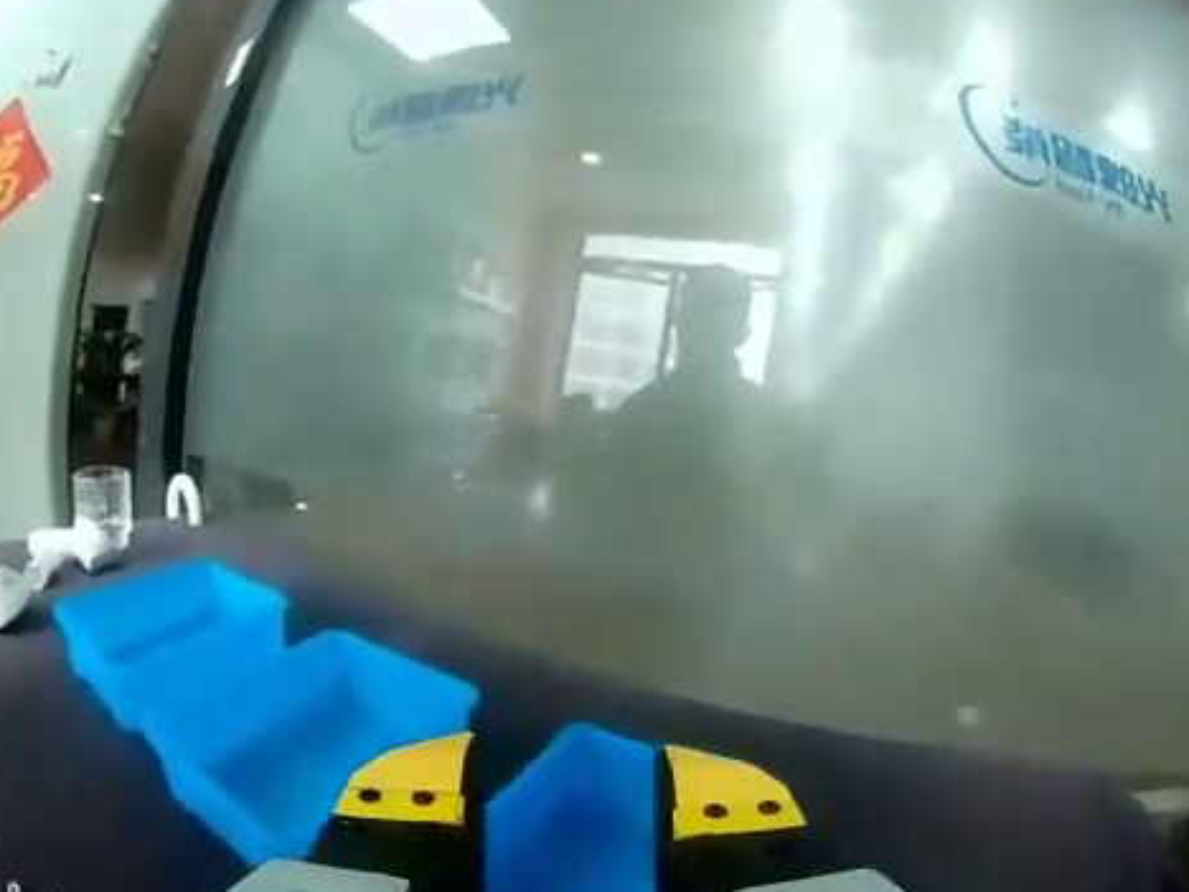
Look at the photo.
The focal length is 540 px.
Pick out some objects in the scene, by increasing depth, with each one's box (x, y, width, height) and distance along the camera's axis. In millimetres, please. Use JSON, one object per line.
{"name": "blue plastic bin", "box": [145, 630, 333, 234], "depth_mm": 243}
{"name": "blue plastic bin", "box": [53, 562, 234, 167], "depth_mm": 302}

